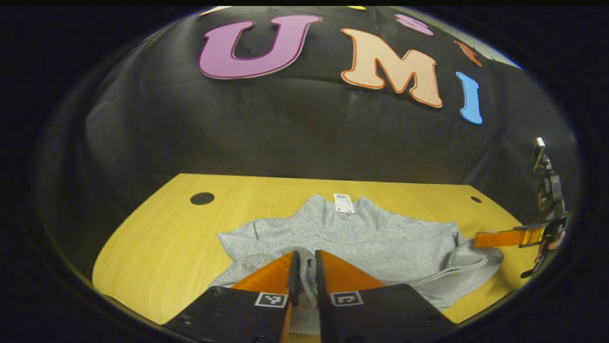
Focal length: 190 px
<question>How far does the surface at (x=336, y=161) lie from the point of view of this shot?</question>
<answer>21.6 inches</answer>
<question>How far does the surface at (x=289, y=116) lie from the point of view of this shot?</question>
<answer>19.0 inches</answer>
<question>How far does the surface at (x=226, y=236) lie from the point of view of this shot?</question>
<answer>9.7 inches</answer>
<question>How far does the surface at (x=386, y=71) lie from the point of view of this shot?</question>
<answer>16.5 inches</answer>
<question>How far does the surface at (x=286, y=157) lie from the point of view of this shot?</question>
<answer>21.2 inches</answer>
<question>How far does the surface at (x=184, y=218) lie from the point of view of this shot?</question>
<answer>12.1 inches</answer>
